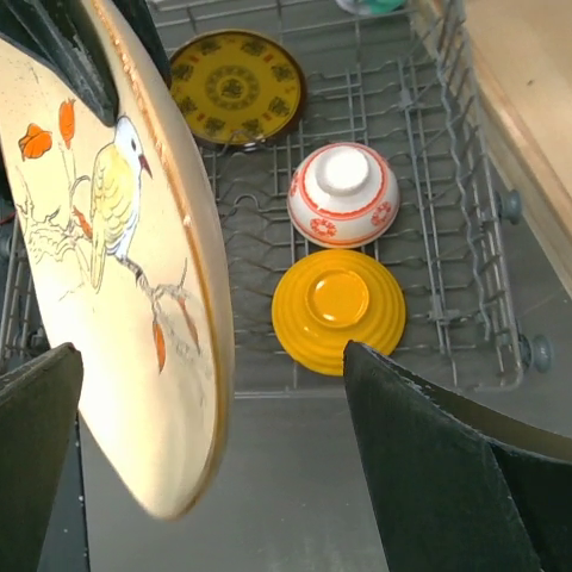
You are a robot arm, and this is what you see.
Q: The yellow plate at (339,297) is the destination. Which way should the cream bird-painted plate at (117,207) be pushed: left or right?
A: Right.
Q: If the robot picked up the cream bird-painted plate at (117,207), which way would it have to carry it in the image to reach the yellow plate at (339,297), down or up?
A: Down.
Q: quick depth q: does the cream bird-painted plate at (117,207) need to go farther from the cam or closer to the cam to get to the yellow plate at (339,297)?
A: Farther.
